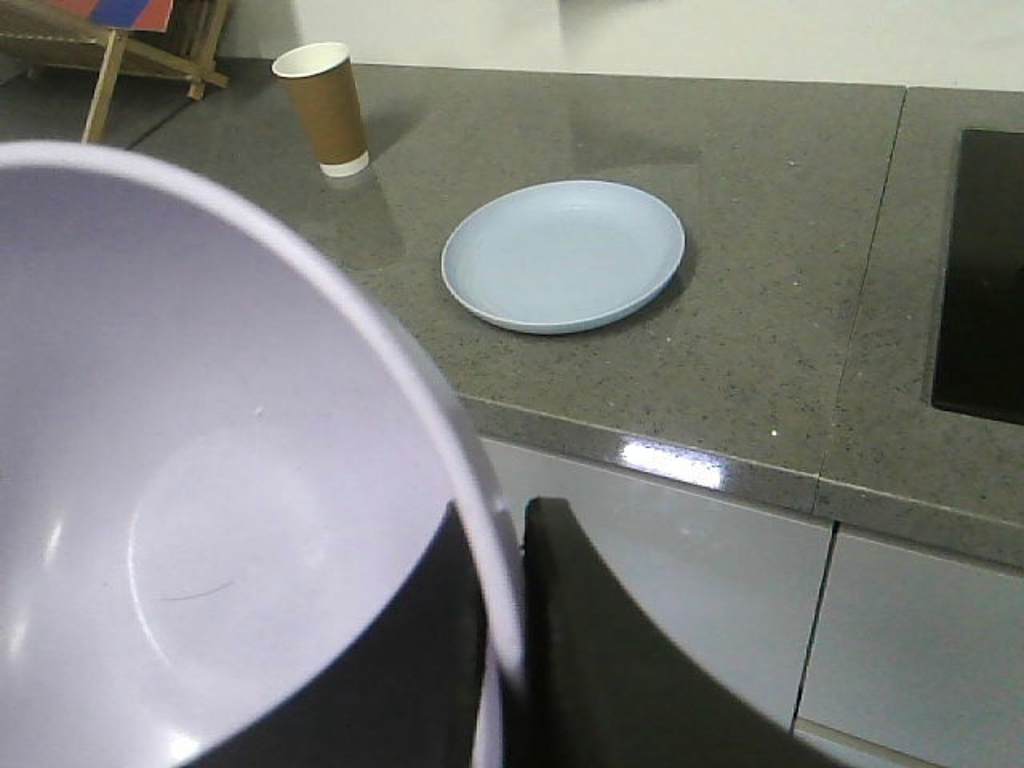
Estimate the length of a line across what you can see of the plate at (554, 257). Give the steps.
Actual span ≈ 22.0 cm
Edges: (442, 257), (680, 257)
Span in the image = 680 − 442 = 238 px
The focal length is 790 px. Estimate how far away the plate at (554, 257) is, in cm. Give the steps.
Distance from the camera = focal length × actual span ÷ span in the image = 790 × 22.0 ÷ 238 = 73.0 cm
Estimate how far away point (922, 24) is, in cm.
87.0
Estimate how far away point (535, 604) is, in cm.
9.3
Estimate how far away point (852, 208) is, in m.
0.756
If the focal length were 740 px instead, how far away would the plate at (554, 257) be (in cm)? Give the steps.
Distance from the camera = focal length × actual span ÷ span in the image = 740 × 22.0 ÷ 238 = 68.4 cm
